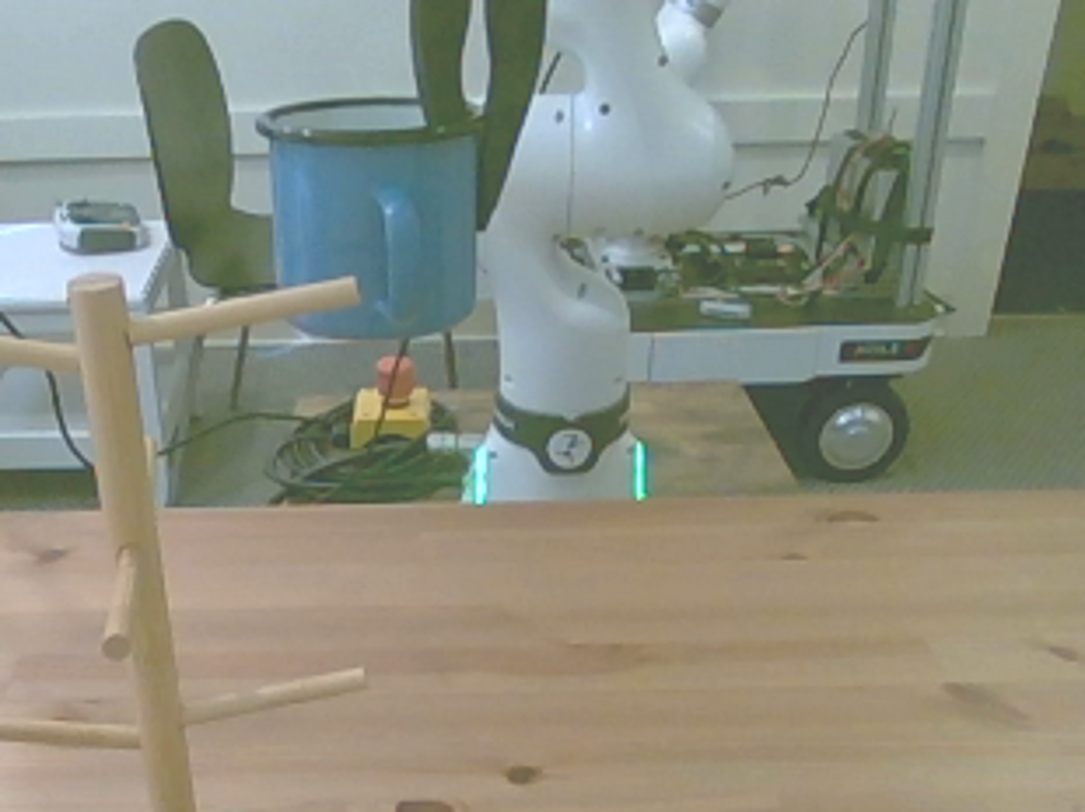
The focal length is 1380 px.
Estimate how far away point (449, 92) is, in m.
0.526
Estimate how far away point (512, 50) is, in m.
0.524
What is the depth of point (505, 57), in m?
0.525
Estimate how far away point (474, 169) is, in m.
0.536
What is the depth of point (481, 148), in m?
0.537
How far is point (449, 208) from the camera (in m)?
0.547
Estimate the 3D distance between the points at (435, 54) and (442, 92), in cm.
1.4
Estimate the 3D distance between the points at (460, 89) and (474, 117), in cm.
1.2
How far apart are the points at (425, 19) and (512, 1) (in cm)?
3.3
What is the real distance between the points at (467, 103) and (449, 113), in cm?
0.8
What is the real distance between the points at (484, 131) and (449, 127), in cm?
1.4
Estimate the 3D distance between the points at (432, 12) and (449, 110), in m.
0.035
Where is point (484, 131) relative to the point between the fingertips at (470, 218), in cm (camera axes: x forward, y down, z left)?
-2.0, -2.8, -0.4
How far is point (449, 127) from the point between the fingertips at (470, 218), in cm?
3.8
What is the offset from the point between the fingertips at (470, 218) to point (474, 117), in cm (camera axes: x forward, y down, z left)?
-2.2, -3.3, 0.0
